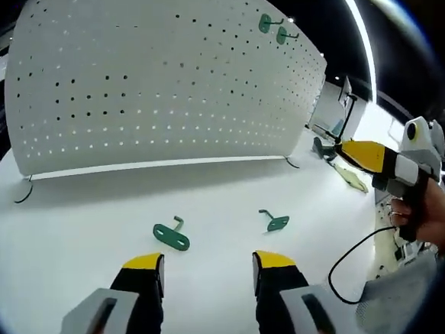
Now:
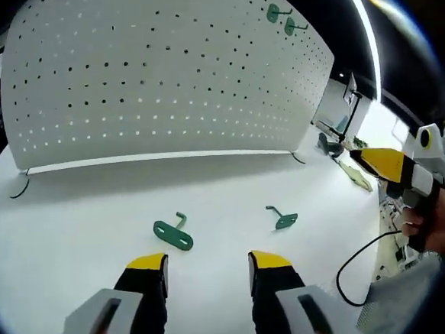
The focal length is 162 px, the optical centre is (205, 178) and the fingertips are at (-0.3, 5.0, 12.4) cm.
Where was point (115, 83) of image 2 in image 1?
[115, 96]
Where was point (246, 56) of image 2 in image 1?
[239, 68]
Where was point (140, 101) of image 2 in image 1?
[139, 112]
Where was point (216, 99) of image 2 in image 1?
[210, 109]
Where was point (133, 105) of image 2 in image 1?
[133, 116]
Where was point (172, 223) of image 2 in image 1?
[171, 226]
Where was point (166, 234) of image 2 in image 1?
[164, 236]
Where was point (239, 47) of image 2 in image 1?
[232, 58]
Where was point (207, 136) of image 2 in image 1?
[202, 144]
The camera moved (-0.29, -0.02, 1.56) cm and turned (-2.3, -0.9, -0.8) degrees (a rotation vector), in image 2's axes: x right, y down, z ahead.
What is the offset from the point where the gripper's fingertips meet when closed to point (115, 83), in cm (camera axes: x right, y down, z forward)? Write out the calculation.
Match in image 1: (115, 96)
Lens distortion: too large to triangulate
Depth ≈ 15.7 cm
Right of the camera ≈ -11.5 cm
Down from the camera ≈ -12.1 cm
Offset = (right, down, depth) - fingertips = (-11.5, -12.1, 15.7) - (-0.3, 5.0, 12.4) = (-11.2, -17.1, 3.3) cm
Is that point where the fingertips would close? no
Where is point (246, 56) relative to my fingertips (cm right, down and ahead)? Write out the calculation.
Match in image 1: (239, 68)
Lens distortion: too large to triangulate
Depth ≈ 20.2 cm
Right of the camera ≈ 6.6 cm
Down from the camera ≈ -19.8 cm
Offset = (right, down, depth) - fingertips = (6.6, -19.8, 20.2) - (-0.3, 5.0, 12.4) = (6.9, -24.8, 7.8) cm
Is that point where the fingertips would close? no
